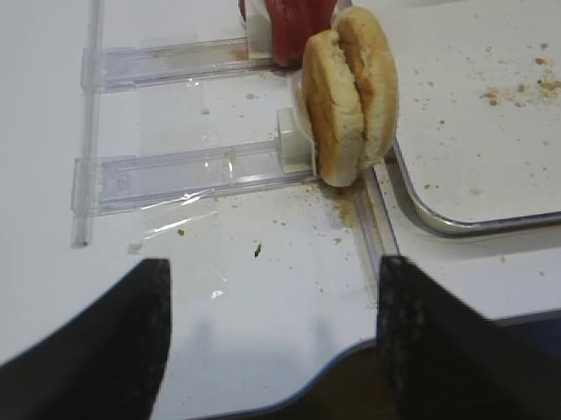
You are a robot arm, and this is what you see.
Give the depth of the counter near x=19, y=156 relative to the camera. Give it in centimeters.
around 33.7 centimeters

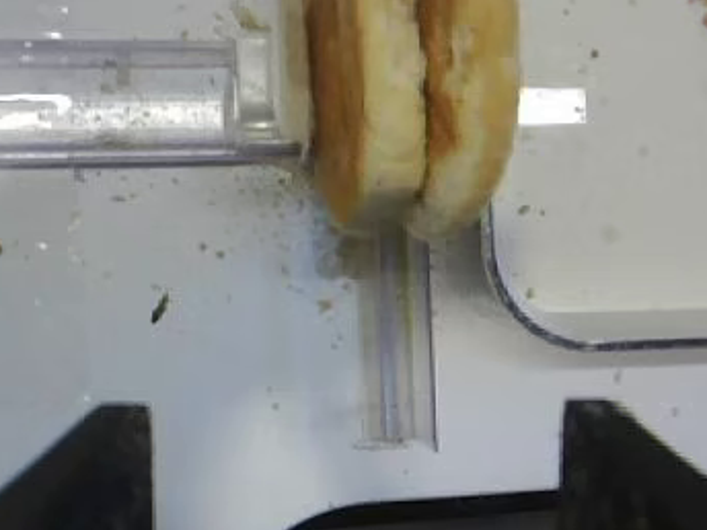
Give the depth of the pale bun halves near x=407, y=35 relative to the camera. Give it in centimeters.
around 21.6 centimeters

